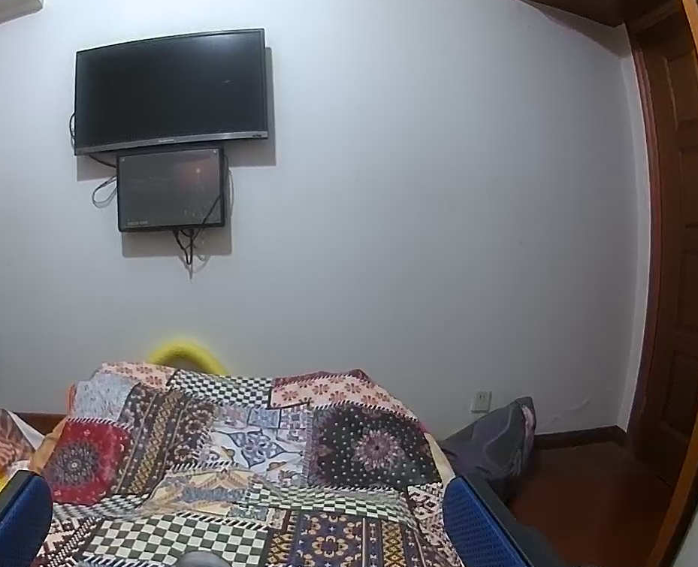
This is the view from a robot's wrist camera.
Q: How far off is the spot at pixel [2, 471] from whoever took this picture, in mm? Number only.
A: 850
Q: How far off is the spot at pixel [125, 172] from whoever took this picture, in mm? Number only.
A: 1502
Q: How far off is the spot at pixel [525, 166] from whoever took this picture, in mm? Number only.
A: 1795
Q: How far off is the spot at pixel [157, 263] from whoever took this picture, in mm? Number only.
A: 1620
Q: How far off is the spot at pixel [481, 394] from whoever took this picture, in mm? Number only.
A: 1872
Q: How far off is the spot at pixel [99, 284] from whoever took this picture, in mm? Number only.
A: 1590
